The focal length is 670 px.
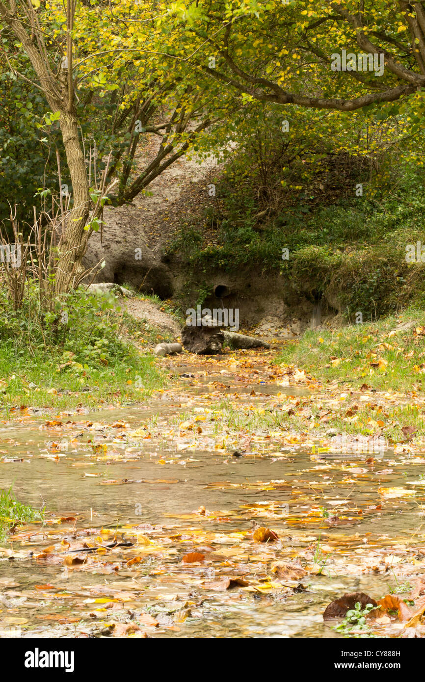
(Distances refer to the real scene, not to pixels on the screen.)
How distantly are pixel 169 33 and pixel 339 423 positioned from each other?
10575mm

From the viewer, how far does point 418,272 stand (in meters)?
14.7

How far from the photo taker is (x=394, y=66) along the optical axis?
12391 mm

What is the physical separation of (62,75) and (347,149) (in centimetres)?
1084

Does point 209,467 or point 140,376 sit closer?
point 209,467

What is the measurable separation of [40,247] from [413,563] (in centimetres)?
877

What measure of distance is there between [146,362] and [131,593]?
28.7 ft

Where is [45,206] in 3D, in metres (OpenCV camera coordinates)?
(-4.47, -3.61, 17.95)

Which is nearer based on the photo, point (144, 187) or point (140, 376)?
point (140, 376)

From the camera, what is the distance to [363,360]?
1068 centimetres

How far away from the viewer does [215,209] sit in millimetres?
23672

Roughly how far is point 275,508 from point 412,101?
11.7 meters

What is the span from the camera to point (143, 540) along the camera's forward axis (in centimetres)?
300

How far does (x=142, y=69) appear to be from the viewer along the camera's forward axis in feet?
46.3

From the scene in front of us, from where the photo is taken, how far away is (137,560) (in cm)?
277

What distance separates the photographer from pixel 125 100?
18859mm

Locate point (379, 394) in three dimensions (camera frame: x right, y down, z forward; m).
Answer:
(2.09, 0.67, 8.39)

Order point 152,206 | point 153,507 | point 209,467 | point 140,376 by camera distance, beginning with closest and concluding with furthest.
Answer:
point 153,507, point 209,467, point 140,376, point 152,206

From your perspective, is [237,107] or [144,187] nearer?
[237,107]

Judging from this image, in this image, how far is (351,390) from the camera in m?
8.89

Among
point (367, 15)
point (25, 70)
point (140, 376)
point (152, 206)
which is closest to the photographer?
point (140, 376)

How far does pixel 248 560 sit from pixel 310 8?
12.7 meters

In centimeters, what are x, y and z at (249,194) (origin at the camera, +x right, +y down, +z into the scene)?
(125, -503, 2289)
